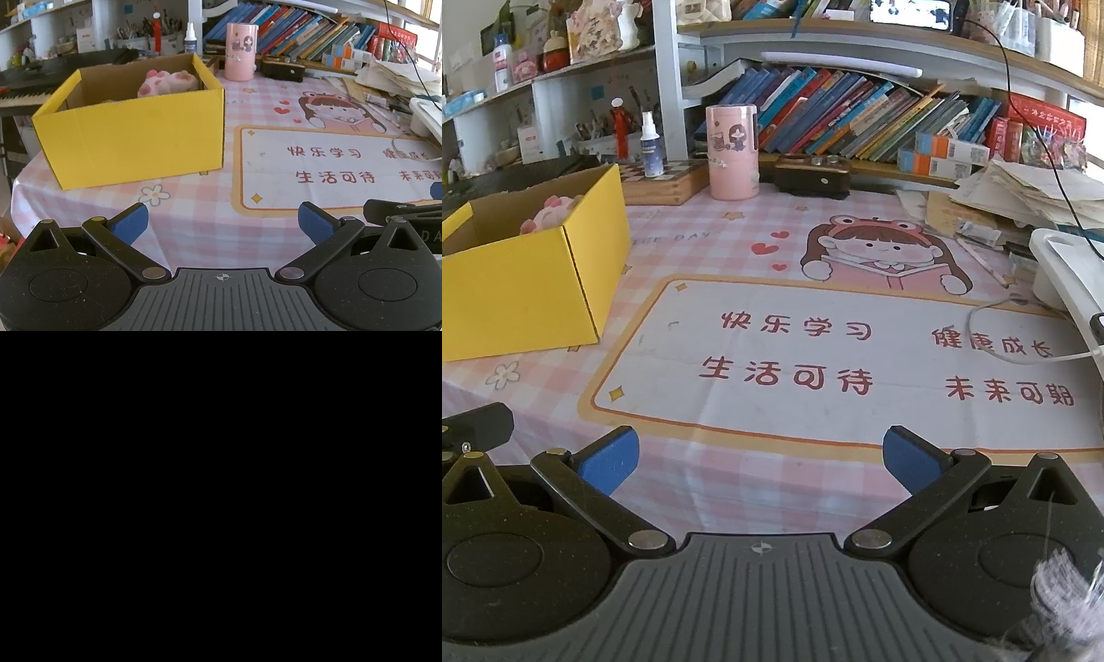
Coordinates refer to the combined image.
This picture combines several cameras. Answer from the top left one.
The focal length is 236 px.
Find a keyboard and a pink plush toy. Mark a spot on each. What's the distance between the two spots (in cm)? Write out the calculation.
Keyboard: at (34, 76), depth ~ 64.7 cm
Pink plush toy: at (167, 82), depth ~ 36.1 cm
Gap across the image ~ 65.6 cm
Depth gap = 64.7 - 36.1 = 28.6 cm
Distance = sqrt(gap across the image**2 + depth gap**2) = sqrt(65.6**2 + 28.6**2) = 71.6 cm
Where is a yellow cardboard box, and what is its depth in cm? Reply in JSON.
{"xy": [135, 138], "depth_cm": 26.1}
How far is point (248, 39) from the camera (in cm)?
56.8
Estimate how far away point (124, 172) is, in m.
0.282
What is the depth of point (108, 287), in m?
0.049
